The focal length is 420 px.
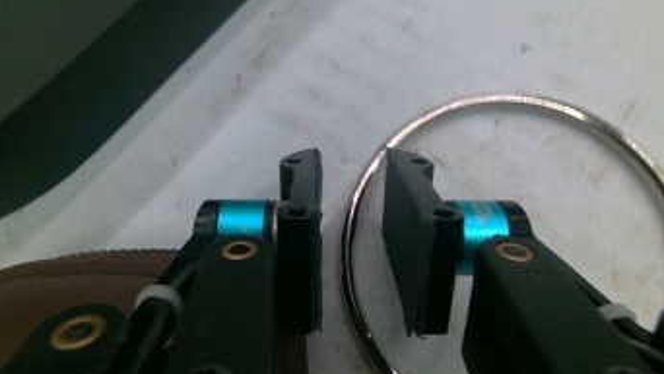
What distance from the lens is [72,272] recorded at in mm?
85

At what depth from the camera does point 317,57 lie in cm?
12.9

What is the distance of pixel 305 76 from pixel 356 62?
16 mm

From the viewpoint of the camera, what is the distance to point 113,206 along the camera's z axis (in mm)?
116

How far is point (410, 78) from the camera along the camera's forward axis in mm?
126

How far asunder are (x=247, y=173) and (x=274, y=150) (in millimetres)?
10

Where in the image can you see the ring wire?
(585, 124)

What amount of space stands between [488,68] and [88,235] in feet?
0.408

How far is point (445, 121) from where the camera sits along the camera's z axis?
121mm

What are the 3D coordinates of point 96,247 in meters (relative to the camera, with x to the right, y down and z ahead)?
(-0.065, 0.016, 0.113)

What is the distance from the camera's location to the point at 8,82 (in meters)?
0.129

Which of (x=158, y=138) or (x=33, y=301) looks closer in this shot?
(x=33, y=301)

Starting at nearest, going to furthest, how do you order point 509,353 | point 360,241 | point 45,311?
1. point 509,353
2. point 45,311
3. point 360,241

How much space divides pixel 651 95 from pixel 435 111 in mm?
61

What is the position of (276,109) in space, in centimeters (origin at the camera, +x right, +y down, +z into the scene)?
(-1.6, -2.3, 12.4)

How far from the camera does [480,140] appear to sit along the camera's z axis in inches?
4.70

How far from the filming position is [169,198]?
11.6cm

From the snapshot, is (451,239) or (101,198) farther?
(101,198)
